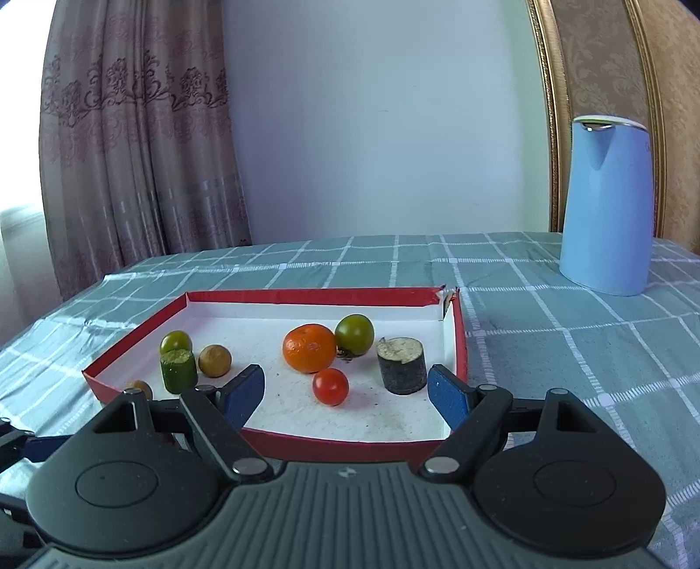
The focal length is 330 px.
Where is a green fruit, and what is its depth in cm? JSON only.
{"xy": [353, 331], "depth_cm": 27.5}
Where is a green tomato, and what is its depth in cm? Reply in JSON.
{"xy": [176, 340], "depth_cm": 28.3}
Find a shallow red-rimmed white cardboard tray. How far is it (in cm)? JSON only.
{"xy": [375, 423], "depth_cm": 21.2}
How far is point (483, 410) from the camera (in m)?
0.078
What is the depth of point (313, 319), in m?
0.355
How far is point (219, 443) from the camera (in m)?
0.063
